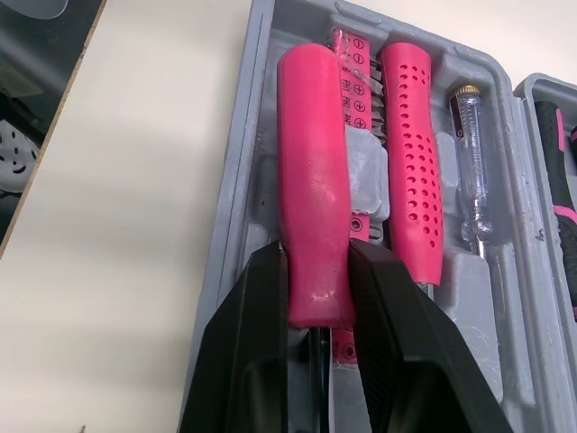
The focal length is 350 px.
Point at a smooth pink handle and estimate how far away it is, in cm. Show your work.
Location: (311, 180)
Opposite edges: (278, 187), (348, 184)
Size in the image = sqrt((348 - 278)^2 + (187 - 184)^2) = 70 px
Actual size: about 1.9 cm
Distance from the camera = focal length * actual size / size in the image = 350 * 1.9 / 70 = 9.5 cm
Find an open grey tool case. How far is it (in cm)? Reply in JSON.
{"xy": [241, 153], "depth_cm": 10.6}
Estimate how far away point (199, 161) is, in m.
0.13
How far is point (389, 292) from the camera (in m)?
0.07
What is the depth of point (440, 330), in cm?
6.3
